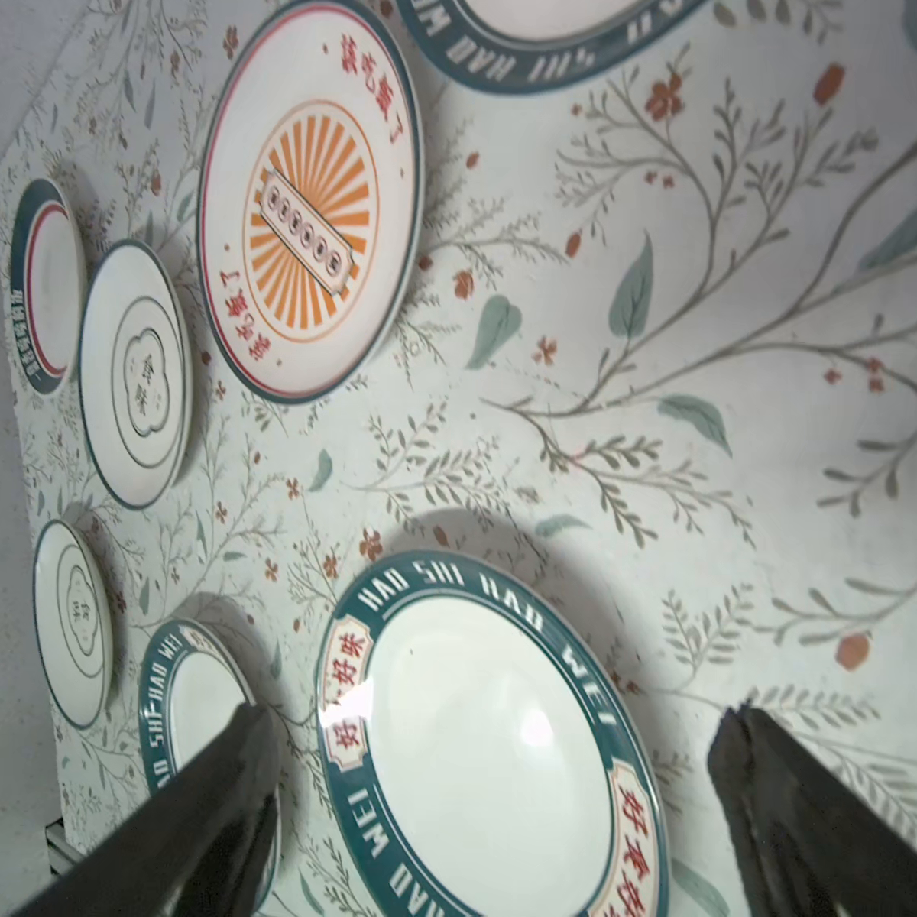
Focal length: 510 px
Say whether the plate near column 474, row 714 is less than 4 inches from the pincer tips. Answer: No.
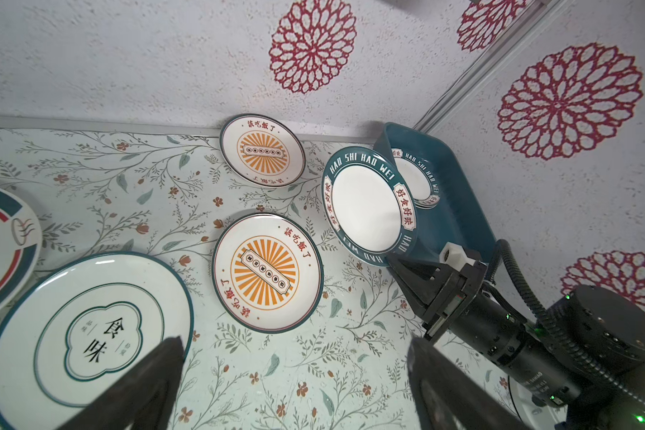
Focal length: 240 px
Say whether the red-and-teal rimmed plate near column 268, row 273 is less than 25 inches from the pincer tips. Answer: Yes.
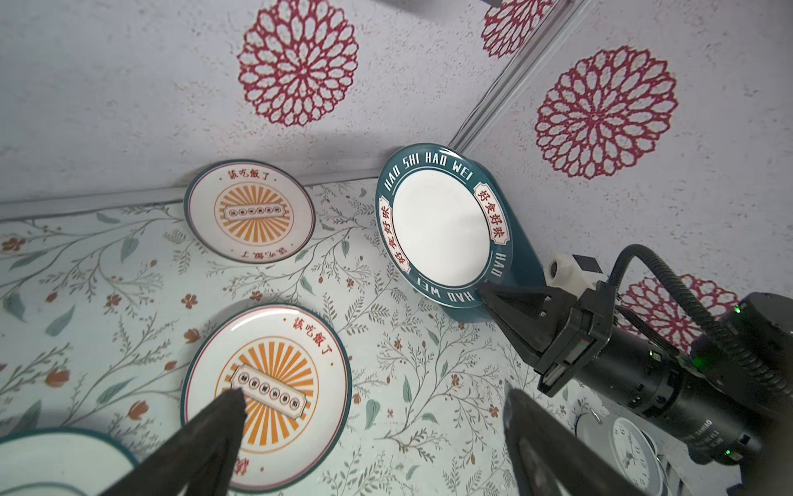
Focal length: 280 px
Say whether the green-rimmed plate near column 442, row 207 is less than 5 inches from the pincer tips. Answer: No.
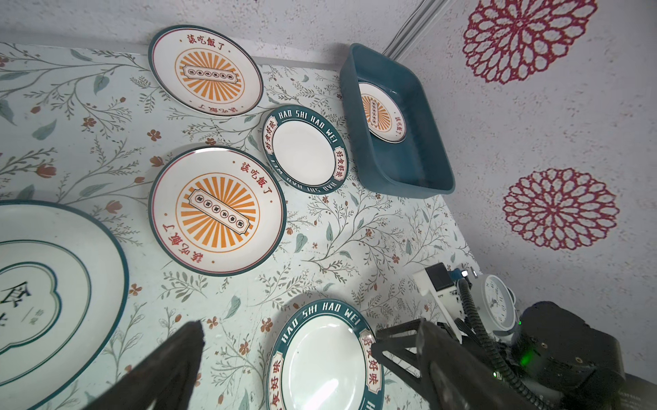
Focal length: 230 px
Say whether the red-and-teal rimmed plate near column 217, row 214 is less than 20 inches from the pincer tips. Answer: Yes.
